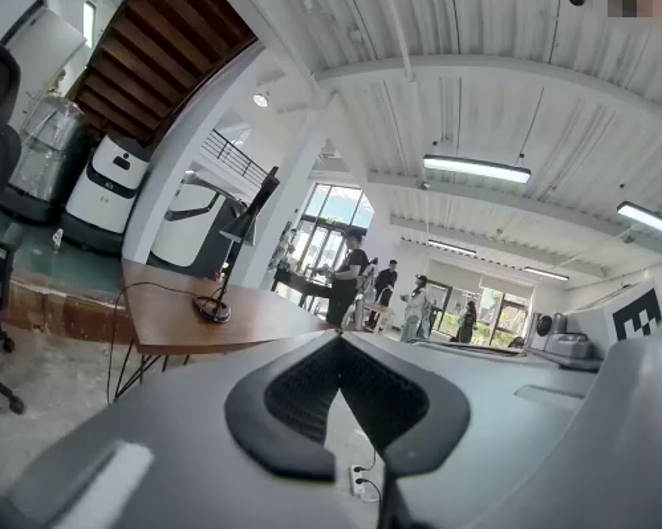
Along the camera's viewing axis, point 174,139 is 1.50 m out.
Taking depth into account, point 468,244 and point 419,322 are 2.44 m apart.
Comparing point 430,134 and point 468,244, the more distant object is point 468,244.
How much farther point 419,322 is than point 189,143 from the camera: 2.02 m.
Checking point 380,64 against point 496,161, the one with less depth is point 380,64.
The segment joining point 174,139 and point 430,134 has a length of 2.85 m.
Going straight from point 496,161 to point 189,143 covers 3.20 m.
